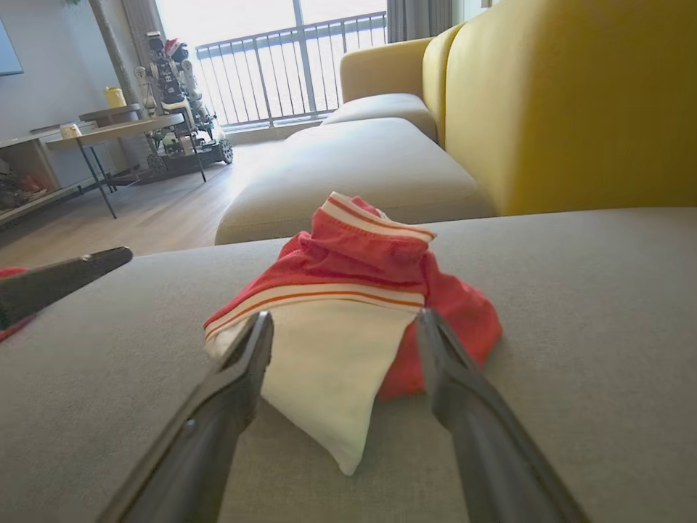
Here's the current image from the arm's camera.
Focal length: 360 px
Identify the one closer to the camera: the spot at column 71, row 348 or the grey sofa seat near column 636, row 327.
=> the grey sofa seat near column 636, row 327
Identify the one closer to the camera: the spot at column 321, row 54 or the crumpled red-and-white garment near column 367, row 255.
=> the crumpled red-and-white garment near column 367, row 255
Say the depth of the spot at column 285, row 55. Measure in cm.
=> roughly 323.8 centimetres
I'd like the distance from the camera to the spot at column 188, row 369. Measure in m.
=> roughly 0.276 metres
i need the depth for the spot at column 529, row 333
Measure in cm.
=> roughly 26.0 centimetres
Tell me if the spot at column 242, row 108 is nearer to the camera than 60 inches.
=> no
